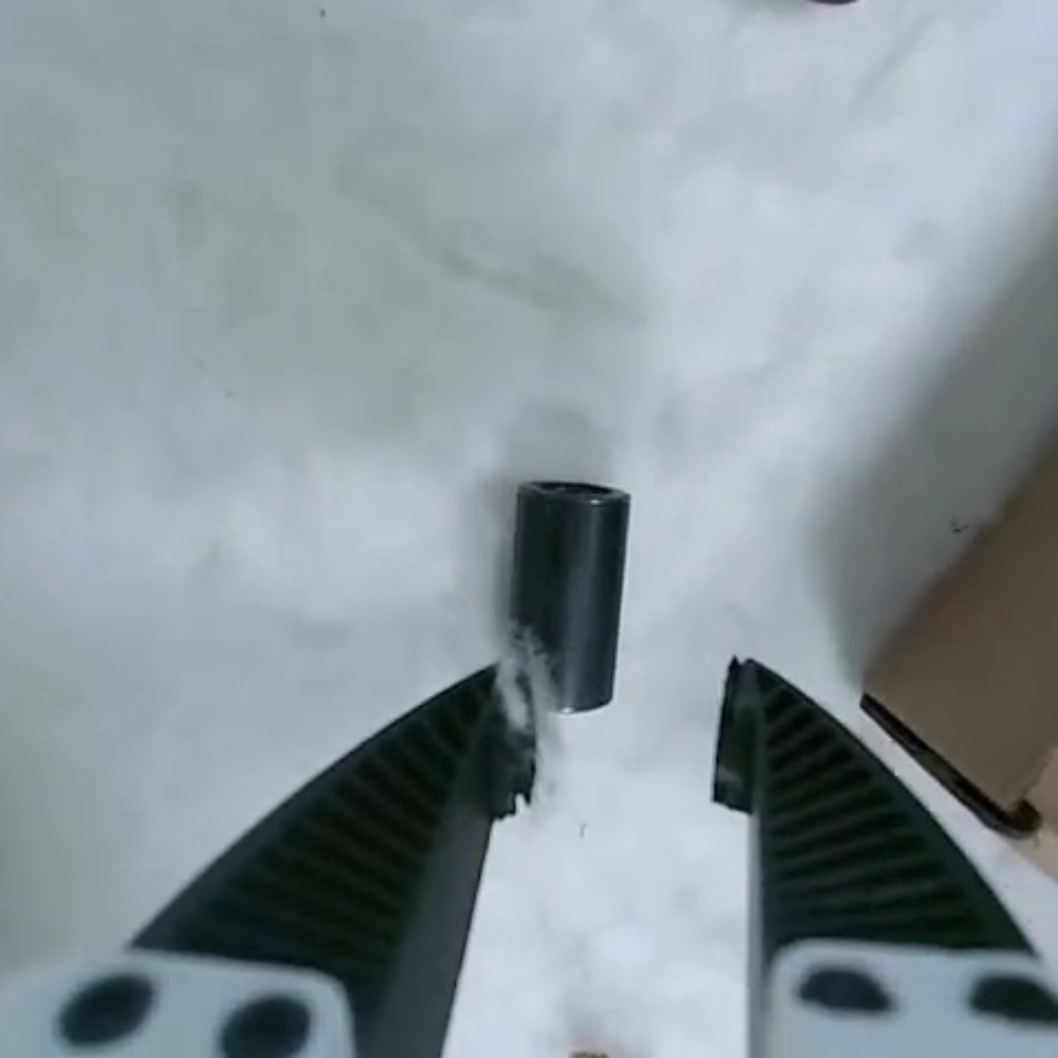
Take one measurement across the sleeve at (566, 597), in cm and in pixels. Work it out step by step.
Physical size ≈ 1.7 cm
Endpoints: (510, 592), (619, 602)
Apparent size = sqrt((619 - 510)^2 + (602 - 592)^2) = 109 px
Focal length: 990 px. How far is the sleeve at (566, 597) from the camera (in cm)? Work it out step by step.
Depth = focal length * physical size / apparent size = 990 * 1.7 / 109 = 15.4 cm
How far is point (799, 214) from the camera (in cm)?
16.3
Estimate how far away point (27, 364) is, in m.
0.155
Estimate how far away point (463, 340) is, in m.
0.161
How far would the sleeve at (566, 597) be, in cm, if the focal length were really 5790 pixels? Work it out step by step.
Depth = focal length * physical size / apparent size = 5790 * 1.7 / 109 = 90.3 cm
